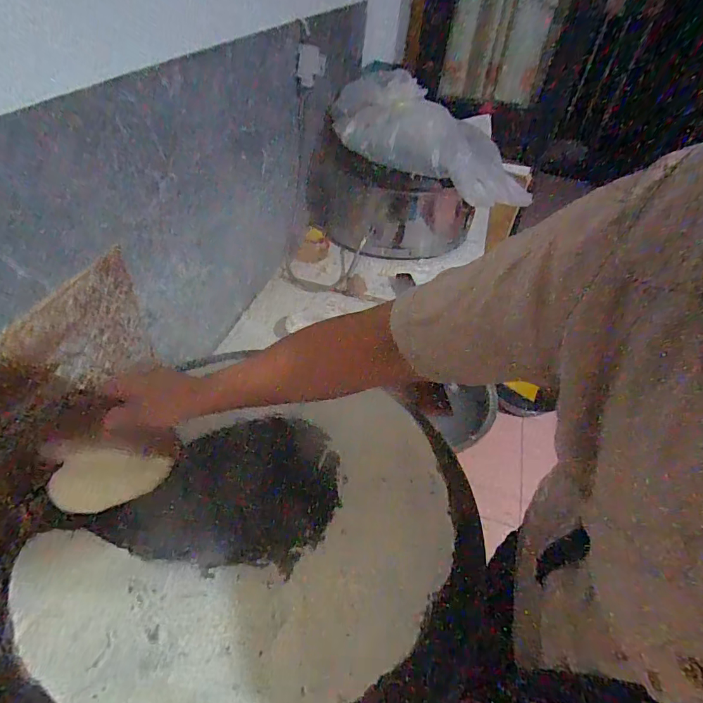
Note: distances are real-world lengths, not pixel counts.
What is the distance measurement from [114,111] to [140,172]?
0.104 metres

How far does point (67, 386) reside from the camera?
620mm

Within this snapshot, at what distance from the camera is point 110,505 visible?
1.615ft

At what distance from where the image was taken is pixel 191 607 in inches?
16.91

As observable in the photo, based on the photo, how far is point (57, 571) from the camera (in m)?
0.442

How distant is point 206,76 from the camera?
2.448 ft

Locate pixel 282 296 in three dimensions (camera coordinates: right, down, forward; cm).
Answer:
(-19.4, -15.3, 119.2)

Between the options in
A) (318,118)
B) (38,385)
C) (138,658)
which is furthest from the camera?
(318,118)

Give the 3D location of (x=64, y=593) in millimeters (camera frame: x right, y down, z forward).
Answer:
(-290, 244, 431)

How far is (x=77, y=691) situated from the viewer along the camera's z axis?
382 millimetres

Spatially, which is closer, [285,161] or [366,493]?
[366,493]

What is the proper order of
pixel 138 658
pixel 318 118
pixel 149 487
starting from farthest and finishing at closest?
pixel 318 118 → pixel 149 487 → pixel 138 658

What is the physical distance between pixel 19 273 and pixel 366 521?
52.2cm

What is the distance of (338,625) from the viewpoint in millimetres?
436

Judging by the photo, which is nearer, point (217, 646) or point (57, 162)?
point (217, 646)

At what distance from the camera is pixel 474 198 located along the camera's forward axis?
128.1cm

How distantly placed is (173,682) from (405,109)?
1.318 m

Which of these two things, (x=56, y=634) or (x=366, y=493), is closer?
(x=56, y=634)

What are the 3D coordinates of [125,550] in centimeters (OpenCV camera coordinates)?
(-24.3, 21.4, 46.0)

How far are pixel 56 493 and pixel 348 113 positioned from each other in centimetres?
118.1

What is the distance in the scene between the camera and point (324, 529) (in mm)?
504

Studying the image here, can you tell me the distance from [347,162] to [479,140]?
37.1cm

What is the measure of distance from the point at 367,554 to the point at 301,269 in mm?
910
